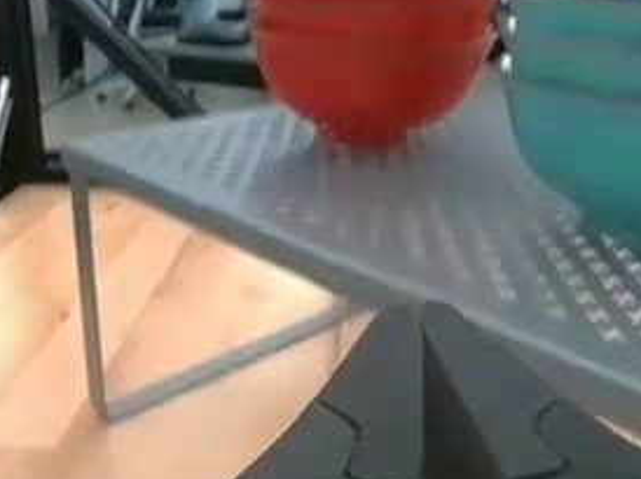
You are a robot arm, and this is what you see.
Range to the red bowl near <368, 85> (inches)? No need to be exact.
I'd estimate 13 in.

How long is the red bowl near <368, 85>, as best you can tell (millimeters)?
About 87 mm.

